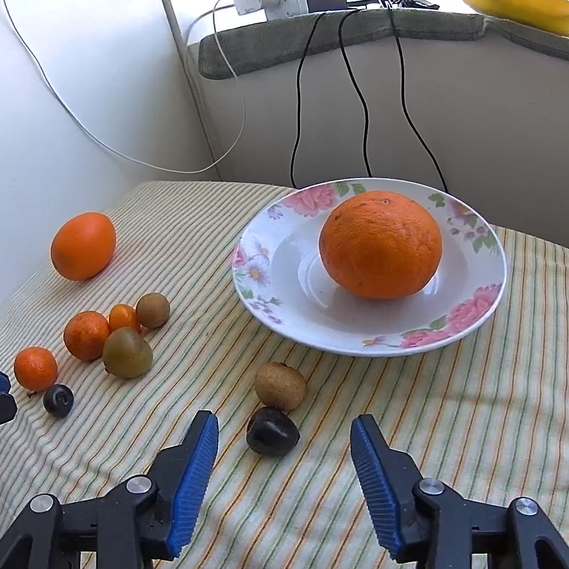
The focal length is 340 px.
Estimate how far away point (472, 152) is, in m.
0.317
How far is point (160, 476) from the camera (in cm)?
7.6
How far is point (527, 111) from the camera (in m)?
0.234
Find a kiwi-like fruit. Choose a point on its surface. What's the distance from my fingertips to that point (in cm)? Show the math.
Where the fingertips would meet: at (283, 428), depth ≈ 12.9 cm
Kiwi-like fruit: at (280, 385), depth ≈ 16.3 cm
Ahead = object depth - fingertip depth = 16.3 - 12.9 = 3.4 cm
Right of the fingertips ≈ -0.1 cm
Down from the fingertips ≈ -1.2 cm
Total distance = √(ahead² + right² + down²) = √(3.4² + (-0.1)² + (-1.2)²) = 3.6 cm
